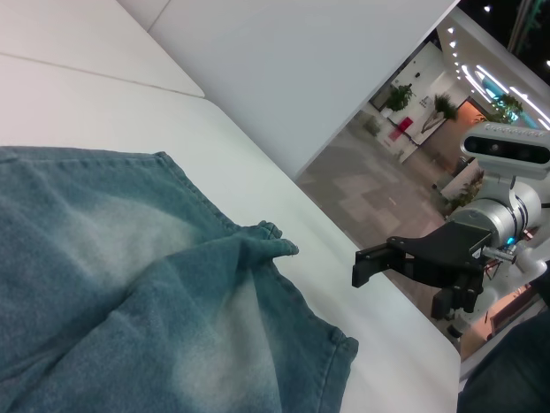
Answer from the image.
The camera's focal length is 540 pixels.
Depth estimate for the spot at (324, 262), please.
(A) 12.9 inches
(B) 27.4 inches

B

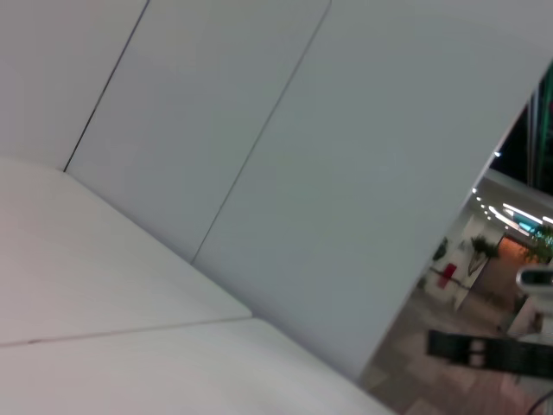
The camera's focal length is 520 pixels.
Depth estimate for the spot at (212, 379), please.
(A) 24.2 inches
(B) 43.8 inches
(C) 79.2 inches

A

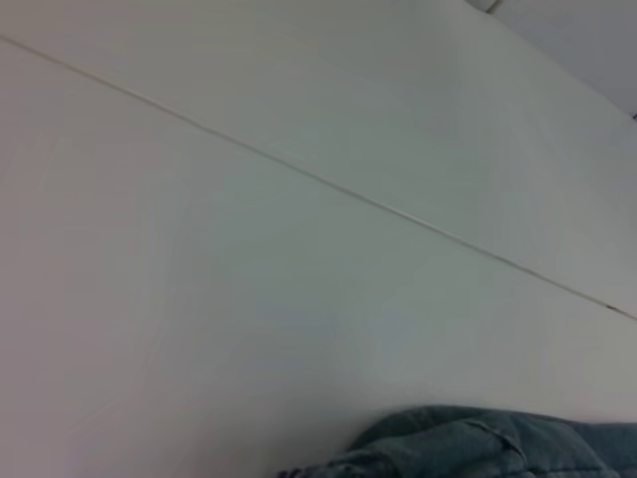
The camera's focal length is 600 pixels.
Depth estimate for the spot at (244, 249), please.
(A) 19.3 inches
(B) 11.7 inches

B

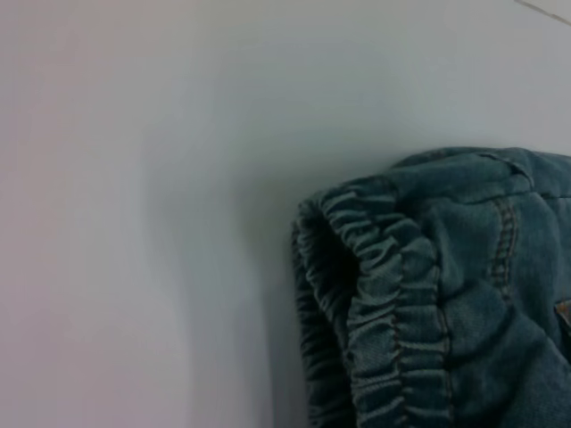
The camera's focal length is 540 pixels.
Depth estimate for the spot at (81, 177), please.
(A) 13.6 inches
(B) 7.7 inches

B

